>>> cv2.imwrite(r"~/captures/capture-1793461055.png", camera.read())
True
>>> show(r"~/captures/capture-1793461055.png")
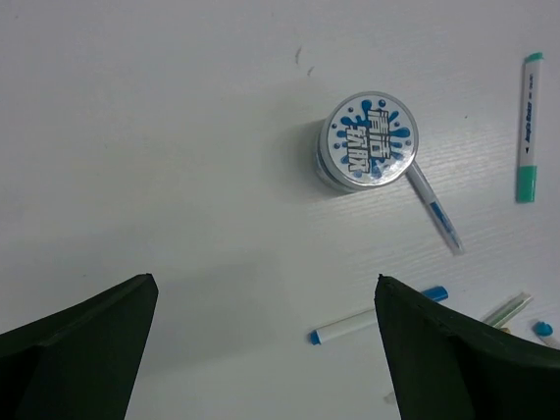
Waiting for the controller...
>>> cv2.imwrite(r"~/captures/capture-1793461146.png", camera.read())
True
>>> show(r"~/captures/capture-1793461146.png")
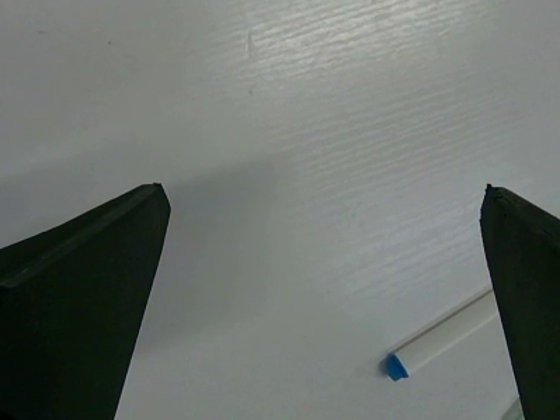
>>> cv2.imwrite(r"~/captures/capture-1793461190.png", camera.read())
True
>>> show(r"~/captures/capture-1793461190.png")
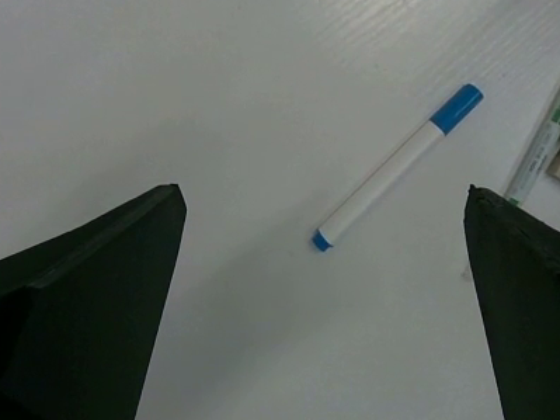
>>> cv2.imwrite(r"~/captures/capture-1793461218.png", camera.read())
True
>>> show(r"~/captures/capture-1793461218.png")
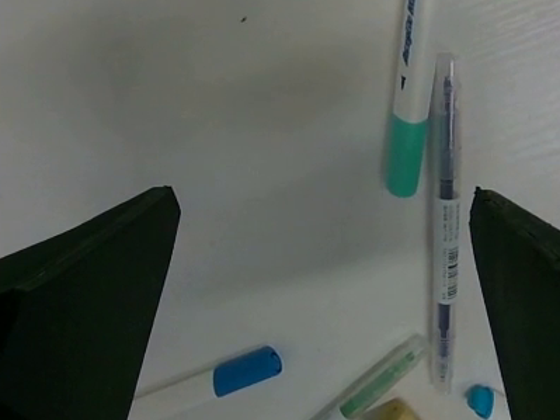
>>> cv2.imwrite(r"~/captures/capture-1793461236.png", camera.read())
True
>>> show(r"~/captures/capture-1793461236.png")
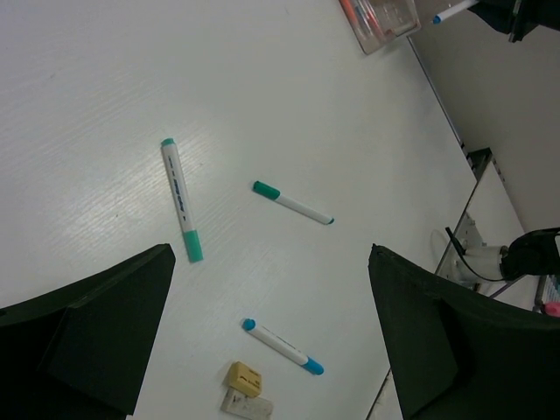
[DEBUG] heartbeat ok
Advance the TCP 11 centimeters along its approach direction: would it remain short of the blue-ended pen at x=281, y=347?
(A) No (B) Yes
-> A
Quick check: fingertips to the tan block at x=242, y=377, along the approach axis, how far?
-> 0.8 centimeters
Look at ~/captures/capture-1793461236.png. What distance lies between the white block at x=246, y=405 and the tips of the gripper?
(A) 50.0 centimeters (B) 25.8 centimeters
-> B
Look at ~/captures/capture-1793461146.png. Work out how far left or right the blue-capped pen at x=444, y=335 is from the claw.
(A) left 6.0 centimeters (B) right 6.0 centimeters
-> B
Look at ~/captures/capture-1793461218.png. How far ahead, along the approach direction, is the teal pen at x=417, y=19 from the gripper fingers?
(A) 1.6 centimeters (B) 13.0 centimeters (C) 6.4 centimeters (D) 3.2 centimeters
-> C
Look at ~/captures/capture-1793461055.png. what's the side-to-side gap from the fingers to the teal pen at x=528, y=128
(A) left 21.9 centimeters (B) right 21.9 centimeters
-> B
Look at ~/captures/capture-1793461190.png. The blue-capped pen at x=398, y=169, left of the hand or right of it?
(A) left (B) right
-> B
